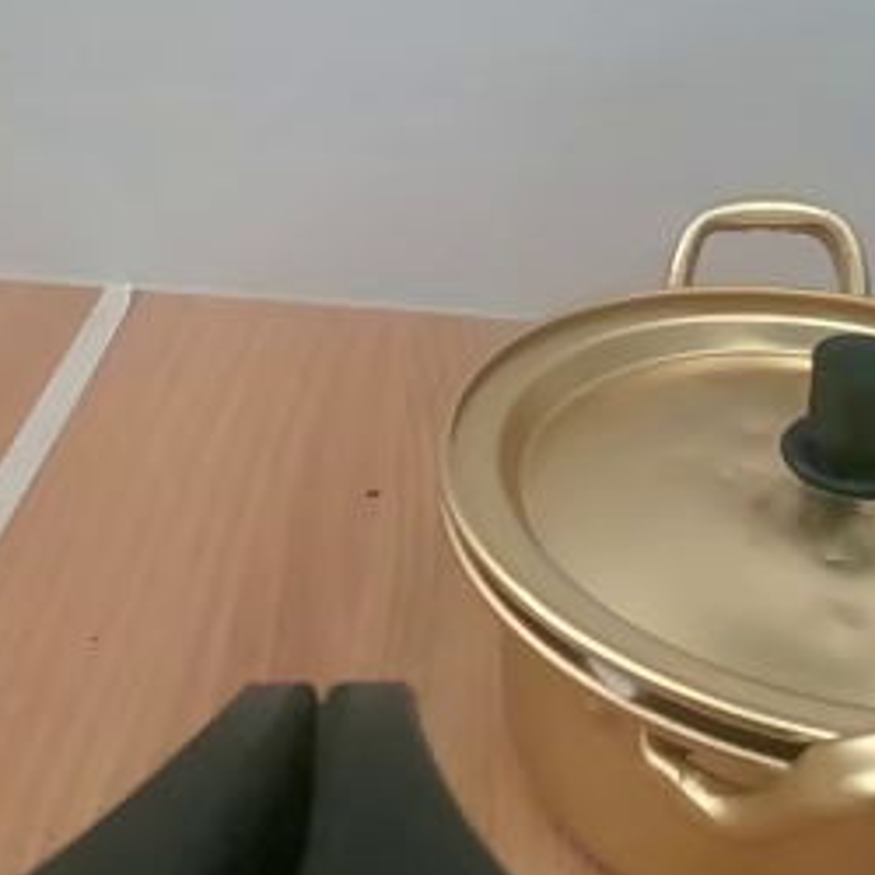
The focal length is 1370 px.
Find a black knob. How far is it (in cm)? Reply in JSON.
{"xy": [848, 449], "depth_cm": 27.6}
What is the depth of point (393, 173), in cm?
47.7
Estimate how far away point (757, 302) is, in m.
0.348
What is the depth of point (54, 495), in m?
0.396
